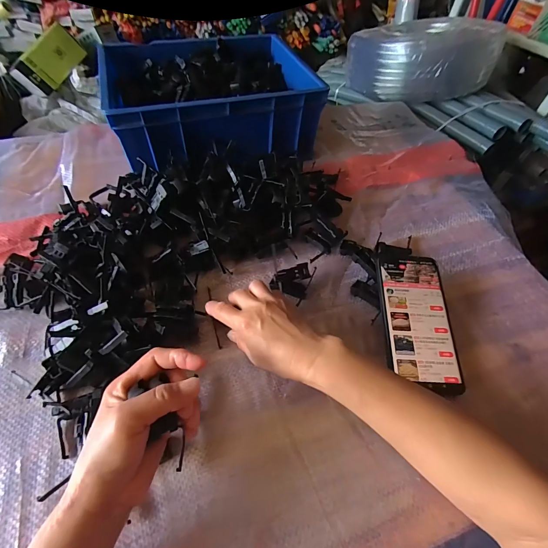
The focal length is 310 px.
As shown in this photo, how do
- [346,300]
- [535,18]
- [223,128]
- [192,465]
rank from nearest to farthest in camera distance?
[192,465], [346,300], [223,128], [535,18]

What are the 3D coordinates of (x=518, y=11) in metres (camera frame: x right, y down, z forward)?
(0.682, -0.733, 0.851)

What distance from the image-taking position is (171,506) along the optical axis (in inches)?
10.29

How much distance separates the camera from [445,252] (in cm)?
45.9

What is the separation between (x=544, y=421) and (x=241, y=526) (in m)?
0.32

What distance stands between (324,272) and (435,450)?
23.5 centimetres

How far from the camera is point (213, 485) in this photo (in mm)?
273

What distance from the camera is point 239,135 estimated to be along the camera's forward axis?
1.627 feet

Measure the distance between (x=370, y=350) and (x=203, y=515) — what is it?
228 mm

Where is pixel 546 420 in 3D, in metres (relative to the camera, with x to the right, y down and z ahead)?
(0.279, 0.151, 0.313)

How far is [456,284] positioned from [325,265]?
0.18 m

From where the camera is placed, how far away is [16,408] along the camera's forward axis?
0.30m

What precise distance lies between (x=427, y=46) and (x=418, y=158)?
280 mm

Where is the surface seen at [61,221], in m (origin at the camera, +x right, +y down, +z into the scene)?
(-0.286, -0.071, 0.410)

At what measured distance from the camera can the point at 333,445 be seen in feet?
0.96

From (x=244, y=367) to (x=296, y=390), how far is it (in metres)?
0.06

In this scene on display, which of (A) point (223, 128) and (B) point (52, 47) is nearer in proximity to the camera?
(A) point (223, 128)

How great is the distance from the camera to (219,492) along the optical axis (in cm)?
26.9

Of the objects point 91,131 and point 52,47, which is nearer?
point 91,131

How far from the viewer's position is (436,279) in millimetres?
379

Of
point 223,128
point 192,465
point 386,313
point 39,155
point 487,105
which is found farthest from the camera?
point 487,105

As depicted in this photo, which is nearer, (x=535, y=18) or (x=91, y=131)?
(x=91, y=131)

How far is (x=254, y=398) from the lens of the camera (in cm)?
32.0
